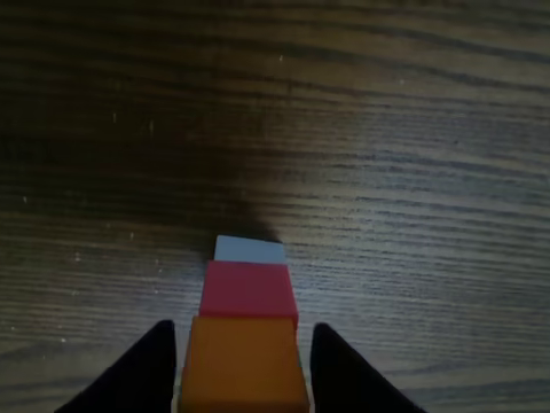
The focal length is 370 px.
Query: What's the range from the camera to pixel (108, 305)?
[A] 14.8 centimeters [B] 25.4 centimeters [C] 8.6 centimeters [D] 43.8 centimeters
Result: A
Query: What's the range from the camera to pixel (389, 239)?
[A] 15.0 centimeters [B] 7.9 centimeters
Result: A
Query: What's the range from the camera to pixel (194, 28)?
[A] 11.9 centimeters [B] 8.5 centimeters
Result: A
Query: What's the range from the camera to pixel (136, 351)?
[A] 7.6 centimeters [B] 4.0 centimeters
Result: A
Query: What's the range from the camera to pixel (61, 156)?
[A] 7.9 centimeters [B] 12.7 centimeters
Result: B
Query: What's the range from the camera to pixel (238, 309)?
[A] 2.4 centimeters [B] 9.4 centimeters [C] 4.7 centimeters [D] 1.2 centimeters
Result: B
